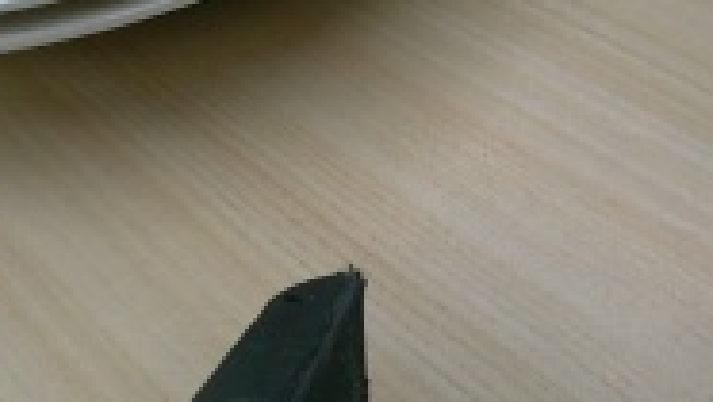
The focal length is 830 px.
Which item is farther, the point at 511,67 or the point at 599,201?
the point at 511,67

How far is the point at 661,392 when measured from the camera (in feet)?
0.42

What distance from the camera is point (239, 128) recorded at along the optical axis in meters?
0.19

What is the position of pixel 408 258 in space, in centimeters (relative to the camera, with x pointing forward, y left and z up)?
(15.6, -1.0, -1.1)

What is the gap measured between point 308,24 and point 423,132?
0.05 meters

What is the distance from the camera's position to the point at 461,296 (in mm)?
148

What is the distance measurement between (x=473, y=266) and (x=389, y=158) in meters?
0.03

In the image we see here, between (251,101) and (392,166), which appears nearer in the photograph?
(392,166)

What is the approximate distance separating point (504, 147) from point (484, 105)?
13 mm

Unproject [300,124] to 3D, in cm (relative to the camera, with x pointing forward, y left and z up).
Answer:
(18.5, 1.1, 1.6)

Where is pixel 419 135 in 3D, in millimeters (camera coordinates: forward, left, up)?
(177, -14, 13)

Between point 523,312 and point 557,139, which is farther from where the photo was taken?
point 557,139

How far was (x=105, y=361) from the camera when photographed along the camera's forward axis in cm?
15.5

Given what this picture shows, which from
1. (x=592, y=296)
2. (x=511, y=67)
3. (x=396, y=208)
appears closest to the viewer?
(x=592, y=296)

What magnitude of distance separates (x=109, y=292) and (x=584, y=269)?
0.09m

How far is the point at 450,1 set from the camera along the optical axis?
20.4cm

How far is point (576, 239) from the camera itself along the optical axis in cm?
15.1

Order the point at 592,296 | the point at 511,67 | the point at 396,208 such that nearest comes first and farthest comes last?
1. the point at 592,296
2. the point at 396,208
3. the point at 511,67

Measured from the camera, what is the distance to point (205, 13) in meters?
0.22

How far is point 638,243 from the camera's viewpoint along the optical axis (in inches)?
5.81

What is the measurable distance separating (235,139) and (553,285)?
0.08 meters

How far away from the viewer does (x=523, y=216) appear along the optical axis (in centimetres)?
15.7

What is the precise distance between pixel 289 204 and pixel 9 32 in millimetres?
55
